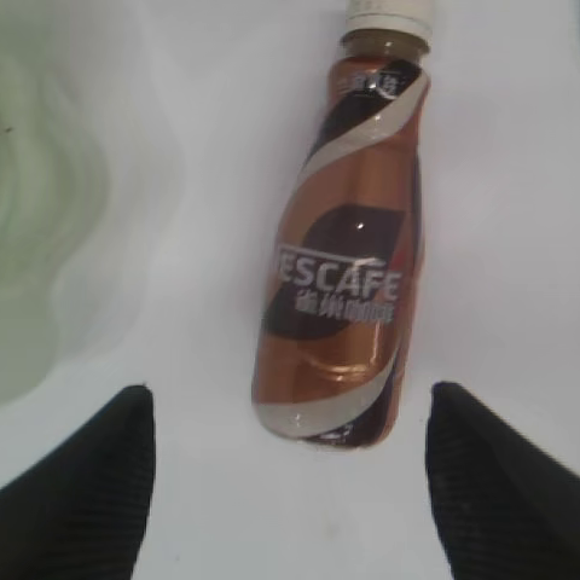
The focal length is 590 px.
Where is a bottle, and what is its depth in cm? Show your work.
Pixel: (348, 242)
Edge pixels: (287, 209), (420, 229)
Size in the image = sqrt((420 - 287)^2 + (229 - 209)^2) = 134 px
Real size: about 4.9 cm
Depth = focal length * real size / size in the image = 590 * 4.9 / 134 = 21.6 cm
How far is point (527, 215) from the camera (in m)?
0.246
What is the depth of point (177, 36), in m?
0.258
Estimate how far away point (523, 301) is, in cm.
25.0
